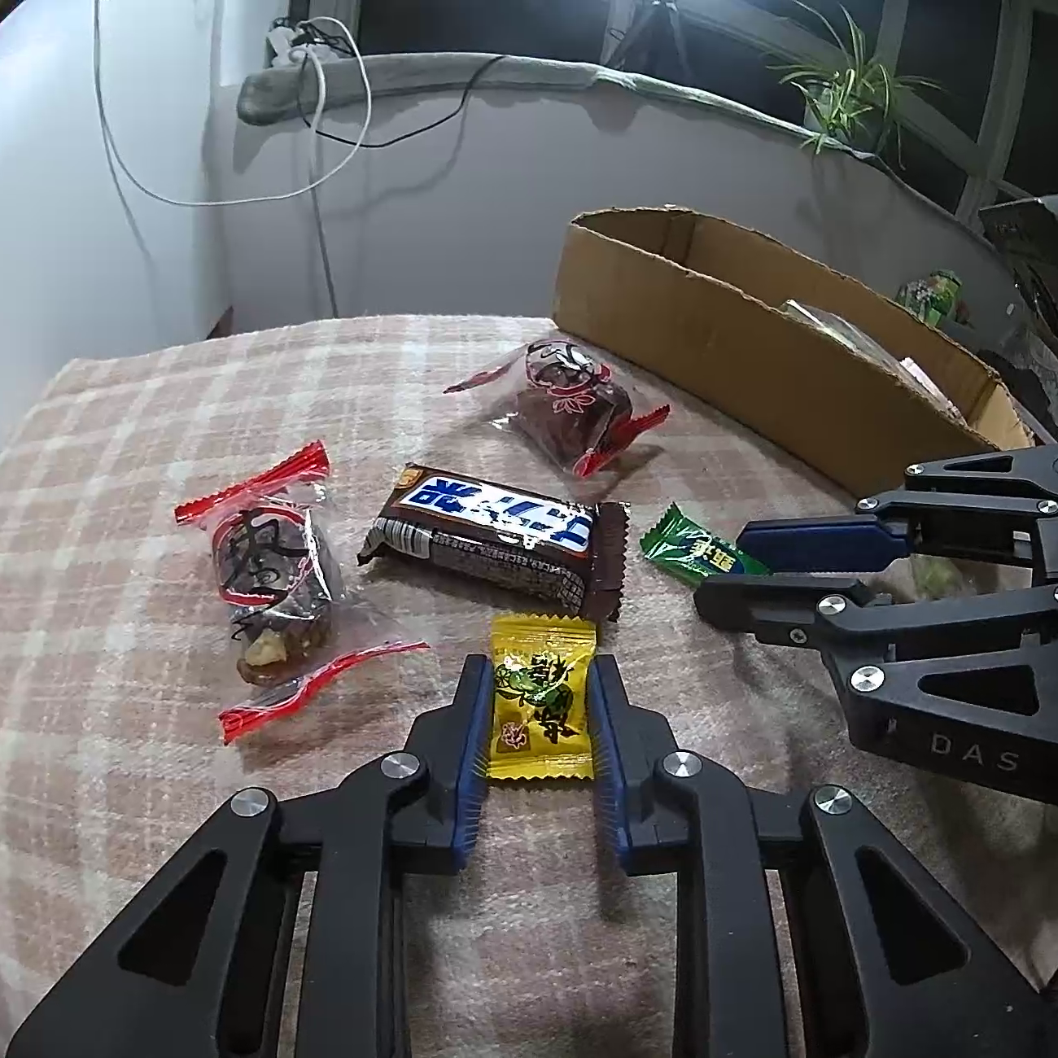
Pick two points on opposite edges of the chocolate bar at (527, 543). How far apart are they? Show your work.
True span ≈ 6.9 cm
Opposite edges: (383, 507), (624, 568)
Span in the image = sqrt((624 - 383)^2 + (568 - 507)^2) = 249 px
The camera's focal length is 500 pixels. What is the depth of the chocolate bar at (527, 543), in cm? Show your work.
Depth = focal length * true span / span in the image = 500 * 6.9 / 249 = 13.9 cm
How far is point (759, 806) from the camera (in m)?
0.068
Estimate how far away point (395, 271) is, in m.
0.559
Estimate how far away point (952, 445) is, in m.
0.144
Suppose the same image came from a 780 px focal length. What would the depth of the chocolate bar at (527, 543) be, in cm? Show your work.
Depth = focal length * true span / span in the image = 780 * 6.9 / 249 = 21.6 cm
